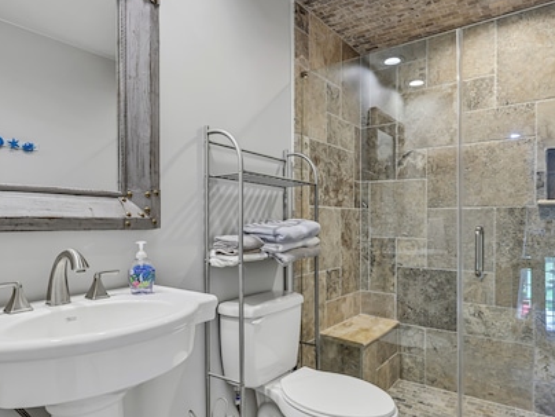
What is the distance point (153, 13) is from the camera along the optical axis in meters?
1.37

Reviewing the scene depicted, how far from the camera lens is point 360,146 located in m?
2.46

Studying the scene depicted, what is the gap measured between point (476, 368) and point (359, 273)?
84 centimetres

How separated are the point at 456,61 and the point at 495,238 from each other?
1.01m

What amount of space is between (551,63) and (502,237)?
0.92 meters

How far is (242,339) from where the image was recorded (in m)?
1.40

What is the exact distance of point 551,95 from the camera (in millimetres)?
1959

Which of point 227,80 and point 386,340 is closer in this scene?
point 227,80

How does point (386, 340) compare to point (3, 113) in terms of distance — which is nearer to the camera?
point (3, 113)

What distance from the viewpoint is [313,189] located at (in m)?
2.12

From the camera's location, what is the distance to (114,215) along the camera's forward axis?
1.22 m

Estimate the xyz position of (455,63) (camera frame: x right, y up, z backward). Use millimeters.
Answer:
(1002, 804, -2147)

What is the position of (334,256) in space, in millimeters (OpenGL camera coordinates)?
(345, -296, -2236)

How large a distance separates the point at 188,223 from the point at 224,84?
64cm

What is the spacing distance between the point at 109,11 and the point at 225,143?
2.02 ft

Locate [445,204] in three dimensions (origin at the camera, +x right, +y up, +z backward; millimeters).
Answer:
(999, 19, -2209)

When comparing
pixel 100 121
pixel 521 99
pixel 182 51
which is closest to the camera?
pixel 100 121

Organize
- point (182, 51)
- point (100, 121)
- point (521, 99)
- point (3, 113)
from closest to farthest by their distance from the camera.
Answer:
point (3, 113)
point (100, 121)
point (182, 51)
point (521, 99)

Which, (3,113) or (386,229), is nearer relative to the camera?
(3,113)

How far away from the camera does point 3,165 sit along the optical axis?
1.03 m

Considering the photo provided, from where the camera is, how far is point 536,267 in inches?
75.6

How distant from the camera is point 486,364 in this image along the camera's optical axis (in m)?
1.98

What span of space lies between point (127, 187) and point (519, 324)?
81.1 inches
